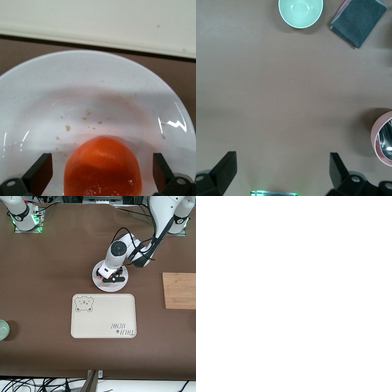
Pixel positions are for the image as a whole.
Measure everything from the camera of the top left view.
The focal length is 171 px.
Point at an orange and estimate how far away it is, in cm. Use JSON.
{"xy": [101, 168], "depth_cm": 14.2}
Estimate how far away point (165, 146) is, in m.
0.188
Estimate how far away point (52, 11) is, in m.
0.158
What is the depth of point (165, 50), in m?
0.175
